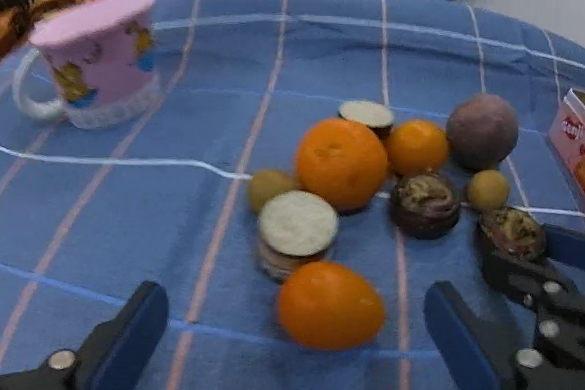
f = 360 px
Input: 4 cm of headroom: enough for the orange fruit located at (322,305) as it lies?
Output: yes
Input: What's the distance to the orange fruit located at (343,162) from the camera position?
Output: approximately 16 cm
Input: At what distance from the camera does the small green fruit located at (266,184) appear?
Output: approximately 17 cm
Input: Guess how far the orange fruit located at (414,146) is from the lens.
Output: approximately 19 cm
